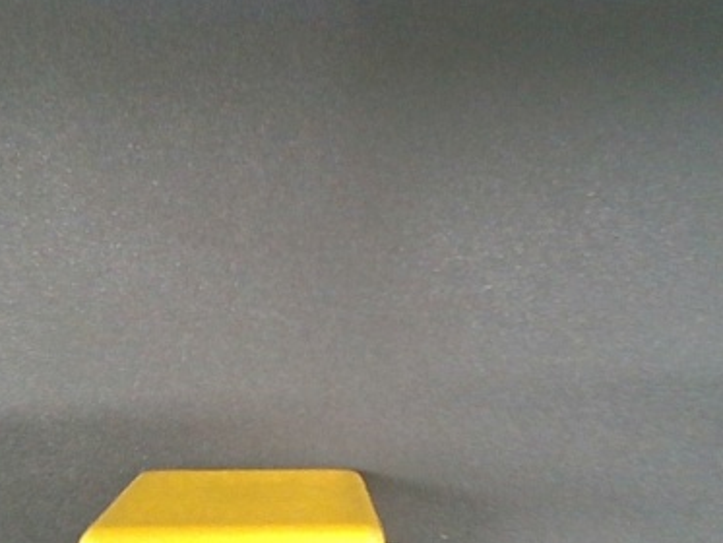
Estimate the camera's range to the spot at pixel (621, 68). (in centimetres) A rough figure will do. I'd estimate 18 cm.
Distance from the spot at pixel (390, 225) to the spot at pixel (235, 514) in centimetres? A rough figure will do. approx 8 cm
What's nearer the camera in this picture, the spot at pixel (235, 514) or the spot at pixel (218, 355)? That's the spot at pixel (235, 514).
